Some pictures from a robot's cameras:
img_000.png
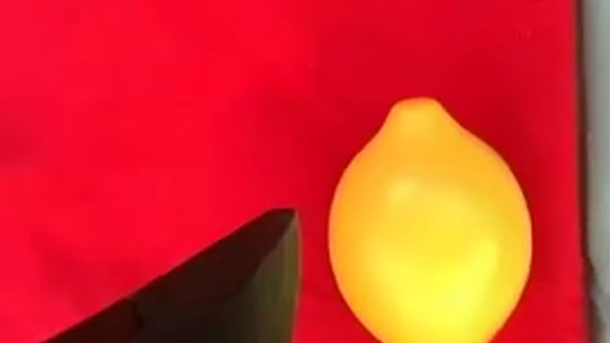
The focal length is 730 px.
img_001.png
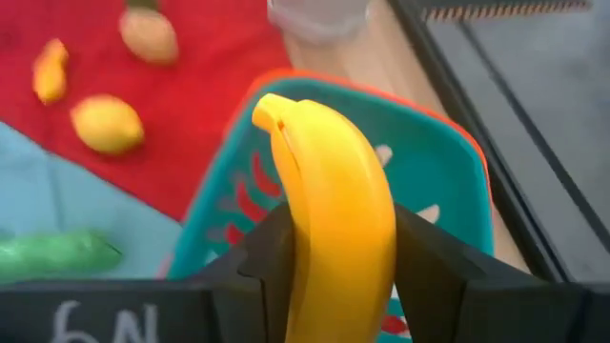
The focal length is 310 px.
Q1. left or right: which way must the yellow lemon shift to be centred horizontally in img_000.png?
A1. Left.

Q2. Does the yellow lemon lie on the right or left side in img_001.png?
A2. Left.

